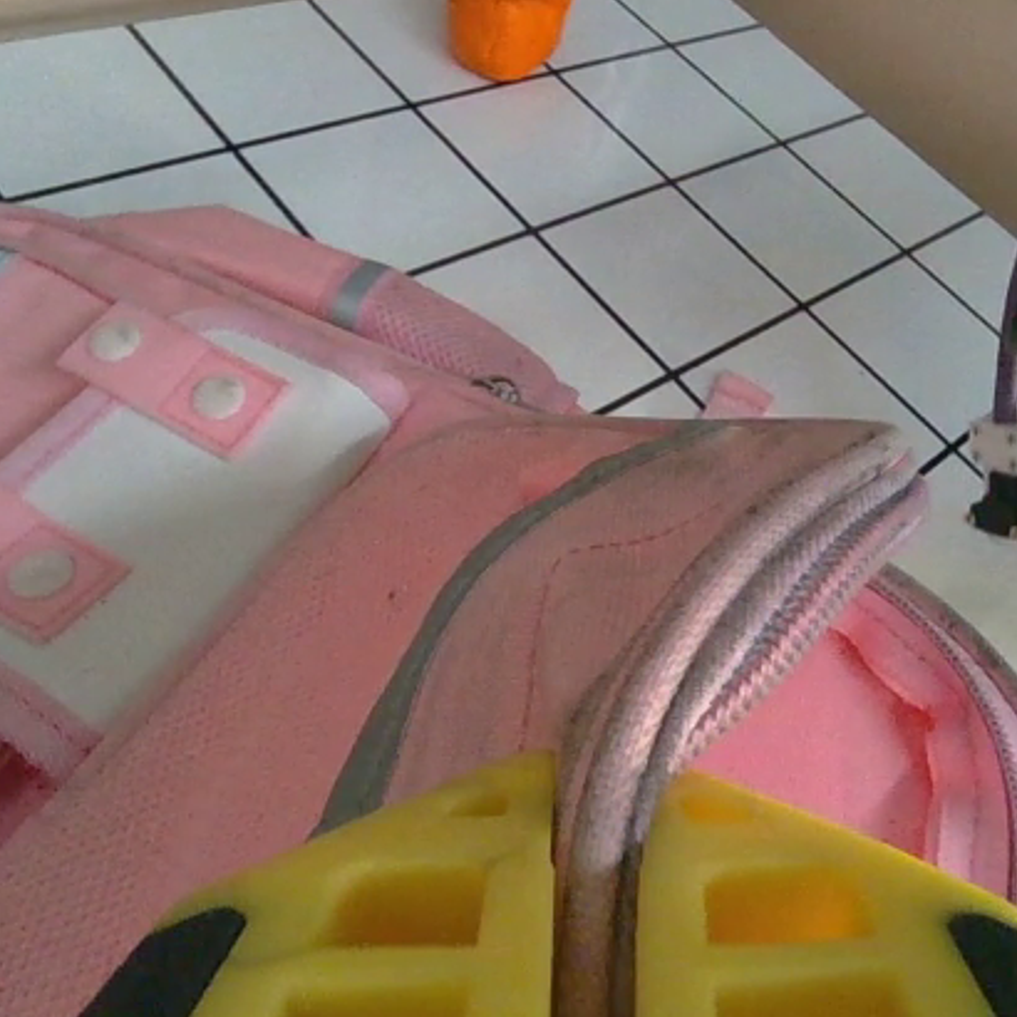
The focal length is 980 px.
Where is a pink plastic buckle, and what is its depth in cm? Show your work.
Pixel: (209, 395)
Opposite edges: (92, 327), (260, 423)
Size in the image = √((260 − 92)² + (423 − 327)²) = 193 px
Physical size ≈ 5.5 cm
Depth = focal length × physical size ÷ size in the image = 980 × 5.5 ÷ 193 = 27.9 cm
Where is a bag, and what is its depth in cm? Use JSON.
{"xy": [70, 725], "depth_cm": 19.4}
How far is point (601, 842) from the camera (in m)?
0.074
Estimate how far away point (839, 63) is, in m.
0.689
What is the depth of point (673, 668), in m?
0.079
